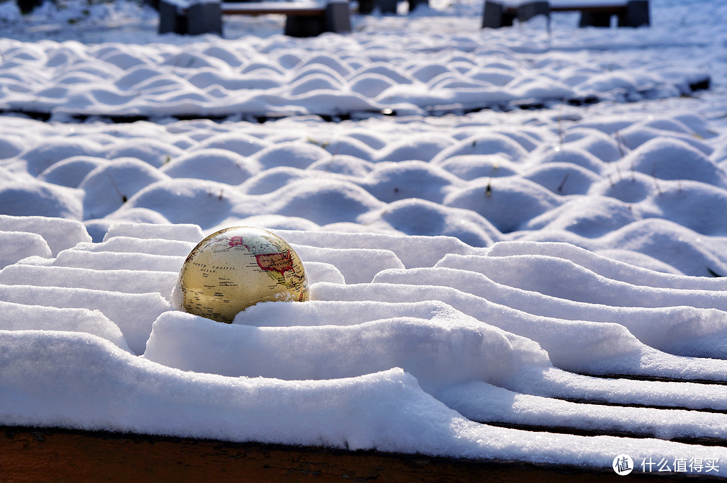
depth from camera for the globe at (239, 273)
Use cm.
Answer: approximately 71.2cm
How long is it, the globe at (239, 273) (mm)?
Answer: approximately 112mm
